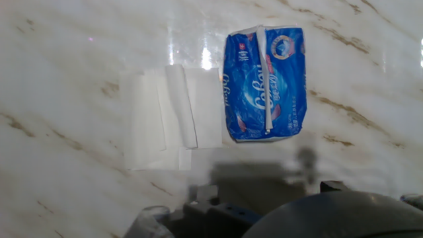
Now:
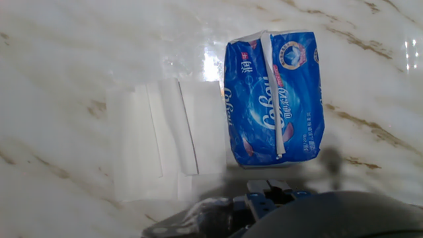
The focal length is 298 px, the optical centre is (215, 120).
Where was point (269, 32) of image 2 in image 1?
[264, 27]
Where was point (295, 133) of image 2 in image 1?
[281, 113]
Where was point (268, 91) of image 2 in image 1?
[261, 77]
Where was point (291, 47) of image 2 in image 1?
[282, 40]
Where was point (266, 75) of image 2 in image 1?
[259, 63]
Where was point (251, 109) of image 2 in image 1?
[245, 92]
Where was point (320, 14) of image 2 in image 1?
[308, 13]
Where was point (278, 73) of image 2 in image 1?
[270, 61]
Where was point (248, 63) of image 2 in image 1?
[245, 53]
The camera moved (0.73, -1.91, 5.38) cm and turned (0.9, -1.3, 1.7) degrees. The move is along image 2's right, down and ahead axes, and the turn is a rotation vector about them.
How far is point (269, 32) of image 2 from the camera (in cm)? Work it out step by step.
In image 1: (264, 27)
Lens distortion: small
With the camera's turn undone = (264, 27) rotated by (-0.9, 1.3, -1.7) degrees = (268, 30)
Shift in y = 30 - 32 = -2 px, too small to triangulate
Estimated depth: about 32.9 cm
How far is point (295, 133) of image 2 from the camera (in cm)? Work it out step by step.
In image 1: (281, 113)
Lens distortion: small
With the camera's turn undone = (281, 113) rotated by (-0.9, 1.3, -1.7) degrees = (288, 116)
Shift in y = 116 - 133 = -17 px
Pixels from centre = 116 - 120 = -4 px
Depth = (focal length * move down - pixels from centre * move ahead) / shift = (298 * (-1.91) - (-4) * 5.38) / (-17) = (-569.18 - (-21.52)) / (-17) = -547.66 / (-17) = 32.2 cm
